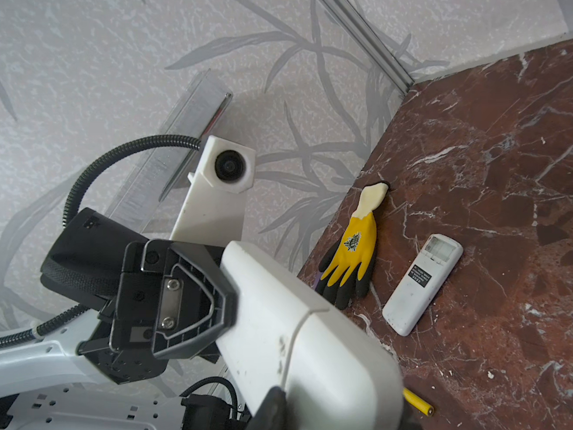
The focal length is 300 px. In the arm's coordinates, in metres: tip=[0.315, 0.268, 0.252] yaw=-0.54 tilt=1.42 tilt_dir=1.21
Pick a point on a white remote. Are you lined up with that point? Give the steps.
White remote: at (436, 259)
Where the gripper would land if it went straight down: (327, 401)
Error right in the image ~ -0.037 m (measured parallel to the ground, though from here the point appears right of the landing spot)
Error up in the image ~ 0.235 m
Image right, in the arm's axes = (cos(yaw), sin(yaw)) = (cos(-0.54), sin(-0.54)) = (0.858, -0.514)
Image up, in the arm's axes = (-sin(yaw), cos(yaw)) = (0.514, 0.858)
Move = error right * image right + error up * image up = -0.037 * (0.858, -0.514) + 0.235 * (0.514, 0.858) = (0.089, 0.221) m
Target = tip + move = (0.315, 0.268) + (0.089, 0.221) = (0.404, 0.489) m
Length of the move = sqrt(0.089**2 + 0.221**2) = 0.238 m
Lined up (within 0.02 m)? 0.238 >= 0.02, so no
